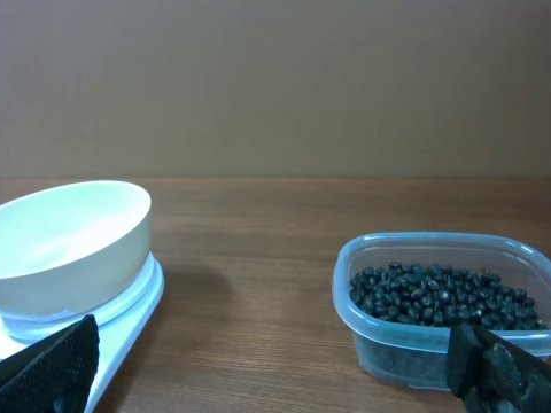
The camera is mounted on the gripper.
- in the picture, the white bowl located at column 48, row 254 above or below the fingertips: above
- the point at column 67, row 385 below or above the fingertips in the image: below
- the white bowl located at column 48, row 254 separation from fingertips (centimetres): 37.6
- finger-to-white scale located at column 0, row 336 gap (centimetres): 33.4
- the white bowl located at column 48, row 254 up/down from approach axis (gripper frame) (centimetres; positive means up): -13.4
